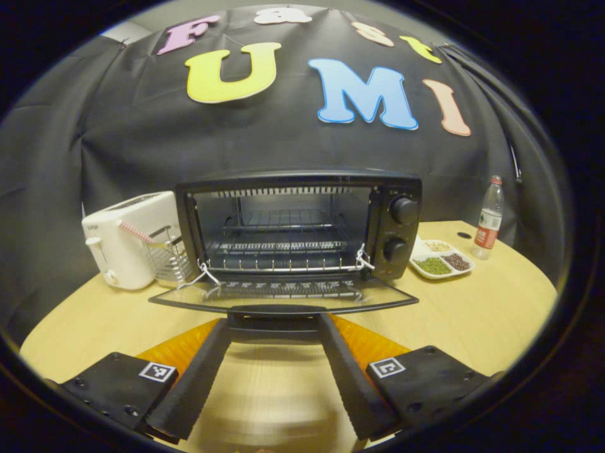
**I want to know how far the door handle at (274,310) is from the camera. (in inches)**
approx. 5.5 in

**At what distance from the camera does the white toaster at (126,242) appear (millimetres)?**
approx. 246 mm

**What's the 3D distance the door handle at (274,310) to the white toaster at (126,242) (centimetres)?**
approx. 30.0 cm

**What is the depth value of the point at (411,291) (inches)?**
approx. 11.4 in

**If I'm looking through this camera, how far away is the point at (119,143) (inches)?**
approx. 16.8 in

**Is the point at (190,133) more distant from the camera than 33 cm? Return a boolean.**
true

